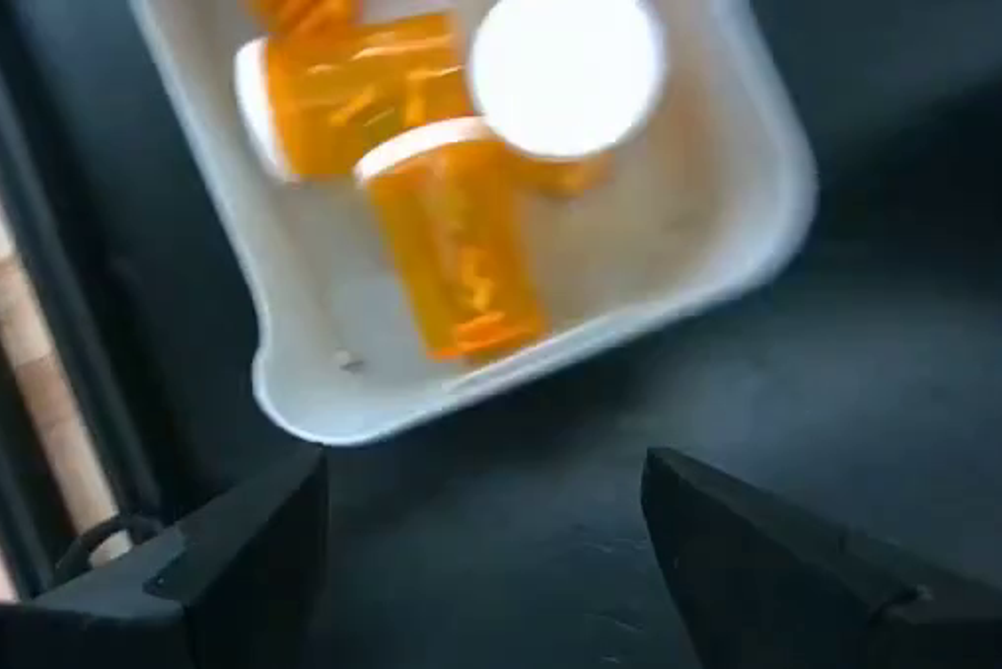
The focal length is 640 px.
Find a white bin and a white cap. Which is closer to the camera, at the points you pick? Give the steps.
White bin: at (655, 247), depth ≈ 22.1 cm
White cap: at (569, 56), depth ≈ 16.2 cm
Compare the depths: 16.2 < 22.1
Answer: white cap
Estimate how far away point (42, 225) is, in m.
0.25
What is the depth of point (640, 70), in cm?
15.9
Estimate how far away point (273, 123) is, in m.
0.20
